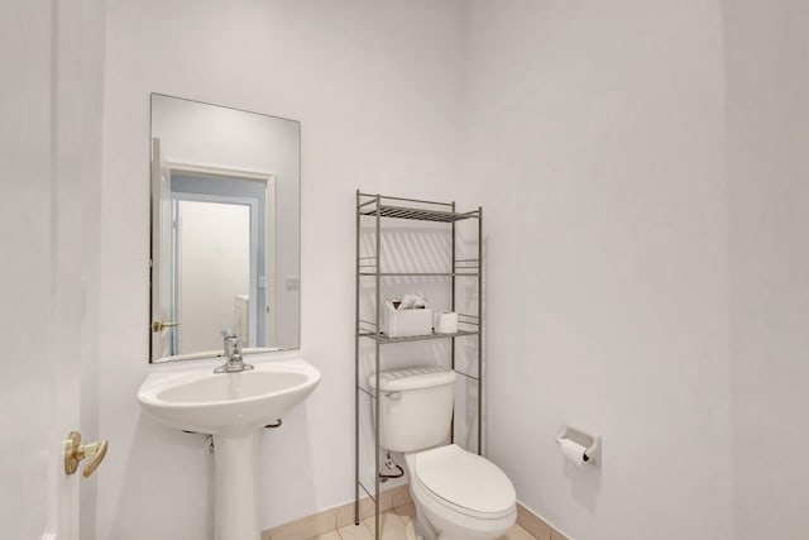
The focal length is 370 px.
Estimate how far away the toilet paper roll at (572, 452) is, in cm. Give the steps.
Endpoints: (557, 440), (587, 462)
Actual size ≈ 14.5 cm
Size in the image = sqrt((587 - 557)^2 + (462 - 440)^2) = 37 px
Depth = focal length * actual size / size in the image = 370 * 14.5 / 37 = 145.0 cm
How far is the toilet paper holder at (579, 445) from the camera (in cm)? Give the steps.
Endpoints: (556, 442), (600, 442)
Actual size ≈ 17.5 cm
Size in the image = 600 - 556 = 44 px
Depth = focal length * actual size / size in the image = 370 * 17.5 / 44 = 147.2 cm
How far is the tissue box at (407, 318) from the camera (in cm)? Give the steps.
Endpoints: (381, 320), (432, 320)
Actual size ≈ 23.8 cm
Size in the image = 432 - 381 = 51 px
Depth = focal length * actual size / size in the image = 370 * 23.8 / 51 = 172.7 cm
